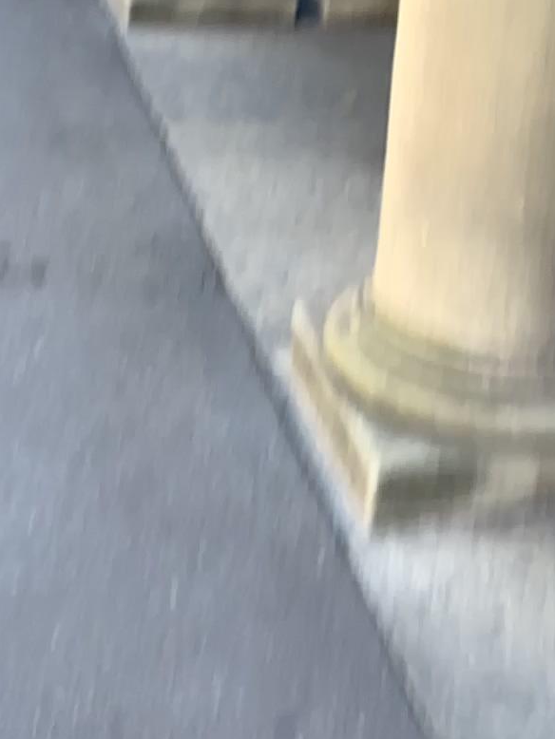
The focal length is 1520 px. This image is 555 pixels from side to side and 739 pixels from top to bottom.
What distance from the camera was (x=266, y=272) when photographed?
3.29m

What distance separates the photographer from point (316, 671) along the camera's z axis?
2.12m

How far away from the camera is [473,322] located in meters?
2.41

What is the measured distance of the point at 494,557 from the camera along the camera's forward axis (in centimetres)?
238

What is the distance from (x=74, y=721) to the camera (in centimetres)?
203

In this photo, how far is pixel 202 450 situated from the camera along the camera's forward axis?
263cm

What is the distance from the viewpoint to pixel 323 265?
3321 millimetres

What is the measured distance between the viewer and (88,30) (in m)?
4.85

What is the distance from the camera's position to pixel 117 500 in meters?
2.49
